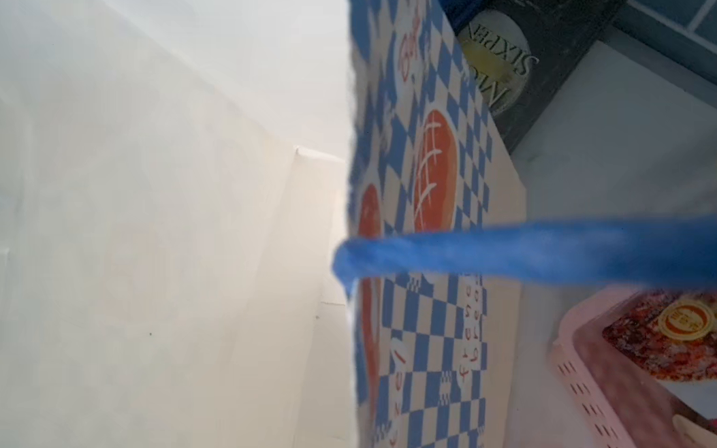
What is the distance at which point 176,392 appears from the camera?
0.264m

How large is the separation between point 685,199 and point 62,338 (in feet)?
1.469

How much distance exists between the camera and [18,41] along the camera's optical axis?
178 millimetres

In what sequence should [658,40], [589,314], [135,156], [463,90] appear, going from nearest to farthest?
[463,90]
[135,156]
[589,314]
[658,40]

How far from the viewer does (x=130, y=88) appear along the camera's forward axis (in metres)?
0.220

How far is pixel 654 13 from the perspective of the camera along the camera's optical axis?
0.427 metres

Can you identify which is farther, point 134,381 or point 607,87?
point 607,87

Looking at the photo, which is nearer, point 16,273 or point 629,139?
point 16,273

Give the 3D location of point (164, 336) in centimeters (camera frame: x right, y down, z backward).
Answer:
(-11.4, 6.3, -26.2)

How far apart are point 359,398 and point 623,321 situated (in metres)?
0.310

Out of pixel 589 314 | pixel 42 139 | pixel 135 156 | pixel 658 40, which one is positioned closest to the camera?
pixel 42 139

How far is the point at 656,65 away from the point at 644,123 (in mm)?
63

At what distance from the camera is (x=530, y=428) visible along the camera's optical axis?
335mm

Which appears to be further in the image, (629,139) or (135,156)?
(629,139)

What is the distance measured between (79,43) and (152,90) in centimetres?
4.1

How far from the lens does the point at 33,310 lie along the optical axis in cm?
21.0

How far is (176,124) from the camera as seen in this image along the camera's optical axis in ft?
0.819

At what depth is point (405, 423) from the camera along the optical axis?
4.00 inches

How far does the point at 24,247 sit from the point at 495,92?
1.166 ft

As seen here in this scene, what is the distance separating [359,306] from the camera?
81mm

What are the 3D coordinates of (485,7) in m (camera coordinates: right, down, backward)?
(0.113, -0.176, -0.437)

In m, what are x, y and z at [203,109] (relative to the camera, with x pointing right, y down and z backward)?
(-0.086, -0.058, -0.263)

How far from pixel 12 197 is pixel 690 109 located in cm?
48.2
